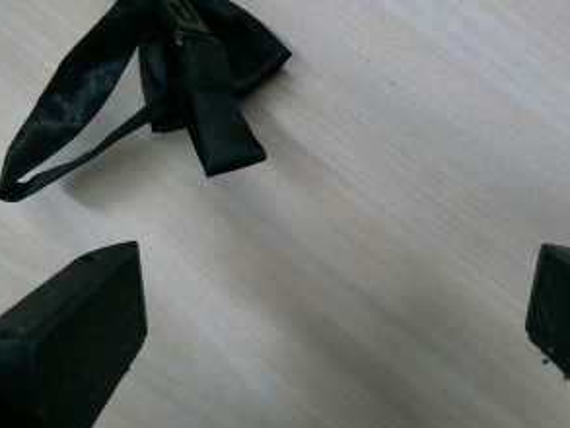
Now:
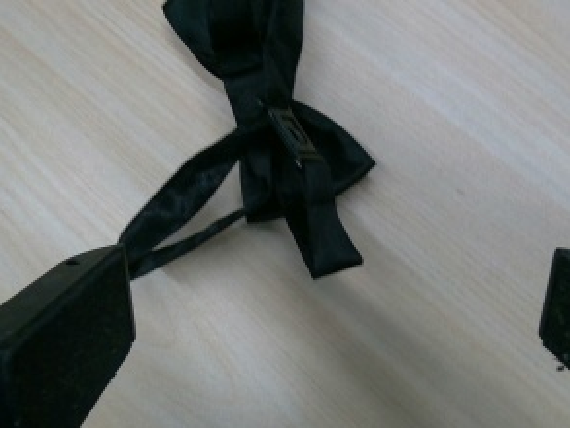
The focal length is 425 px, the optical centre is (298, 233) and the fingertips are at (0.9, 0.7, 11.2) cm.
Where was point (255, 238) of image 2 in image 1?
[167, 151]
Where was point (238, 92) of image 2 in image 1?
out of view
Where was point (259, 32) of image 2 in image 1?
out of view
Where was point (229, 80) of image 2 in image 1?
out of view
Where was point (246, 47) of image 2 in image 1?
out of view
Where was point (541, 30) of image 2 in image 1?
out of view
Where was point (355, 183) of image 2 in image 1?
[269, 80]
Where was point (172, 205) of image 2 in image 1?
[60, 114]
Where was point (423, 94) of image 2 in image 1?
out of view
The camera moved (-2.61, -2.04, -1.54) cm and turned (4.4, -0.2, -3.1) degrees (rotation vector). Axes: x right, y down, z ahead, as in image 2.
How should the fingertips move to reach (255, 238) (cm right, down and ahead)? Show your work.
Same point in image 1: (167, 151)
Lens distortion: small
Without the rotation = (167, 151) rotated by (-4.4, 0.2, 3.1) degrees = (174, 178)
Disparity in x = 174 - 255 = -81 px
Pixels from centre = 174 - 298 = -124 px
Depth = (focal length · move right - pixels from centre · move ahead) / disparity = (425 · (-2.61) - (-124) · (-1.54)) / (-81) = (-1109.25 - 190.96) / (-81) = -1300.21 / (-81) = 16.1 cm
Right of the camera = (x - centre x) · depth / focal length = (255 - 298) · 16.1 / 425 = -1.6 cm
Down from the camera = (y - centre y) · depth / focal length = (238 - 233) · 16.1 / 425 = 0.2 cm
From the fingertips = (right, down, depth) - fingertips = (-1.6, 0.2, 16.1) - (0.9, 0.7, 11.2) = (-2.5, -0.5, 4.9) cm
Between the fingers? no
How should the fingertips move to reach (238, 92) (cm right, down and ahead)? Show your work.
Same point in image 1: out of view, so can't triangulate
Depth by eye ≈ 15.1 cm
Right of the camera = (x - centre x) · depth / focal length = (238 - 298) · 15.1 / 425 = -2.1 cm
Down from the camera = (y - centre y) · depth / focal length = (92 - 233) · 15.1 / 425 = -5.0 cm
From the fingertips = (right, down, depth) - fingertips = (-2.1, -5.0, 15.1) - (0.9, 0.7, 11.2) = (-3.0, -5.7, 3.9) cm
Between the fingers? no
